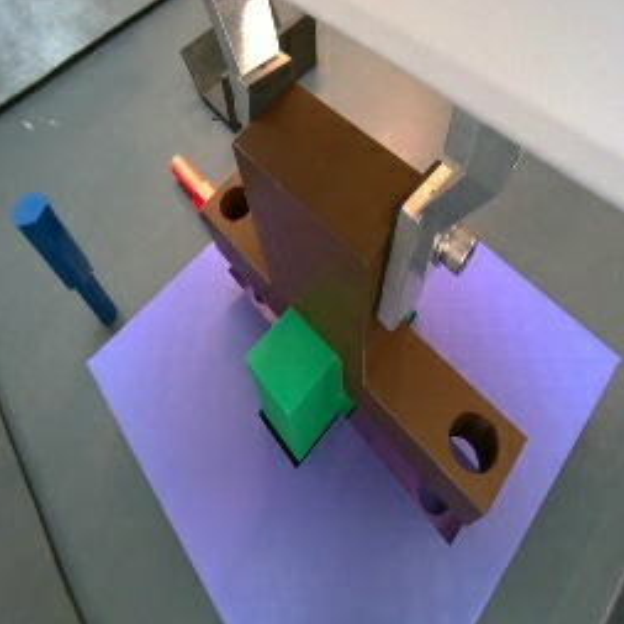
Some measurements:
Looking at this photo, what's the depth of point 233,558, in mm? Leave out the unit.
195

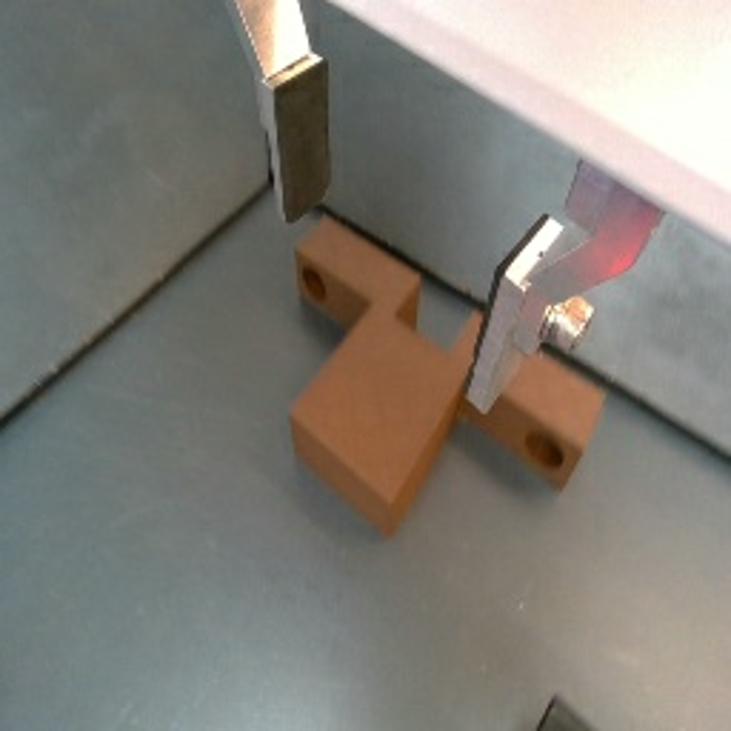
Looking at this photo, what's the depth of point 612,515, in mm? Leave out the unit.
221

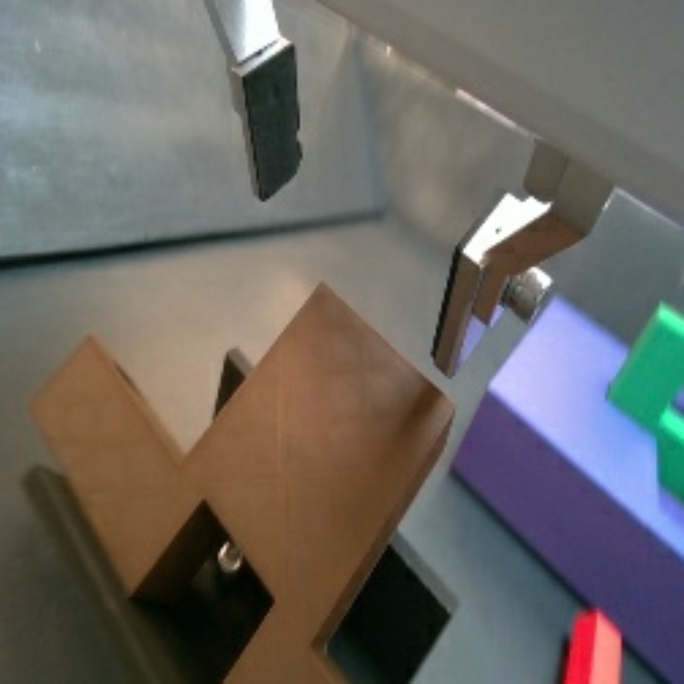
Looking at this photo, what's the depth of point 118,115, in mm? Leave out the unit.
301

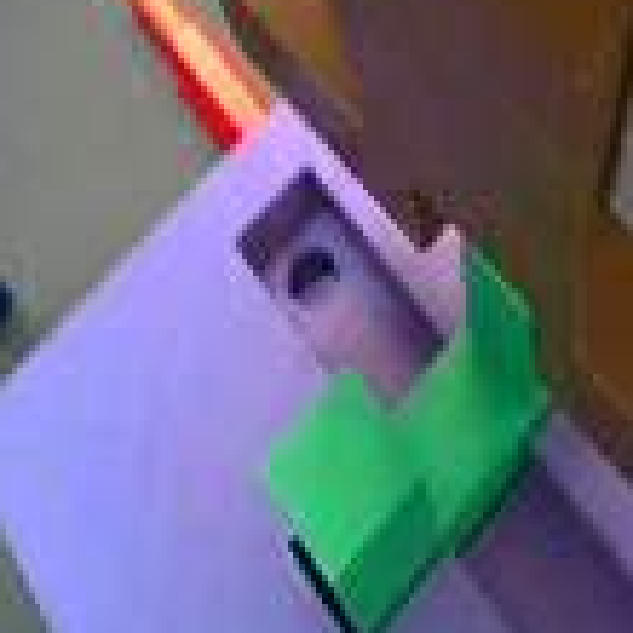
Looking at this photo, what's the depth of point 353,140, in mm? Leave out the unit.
219

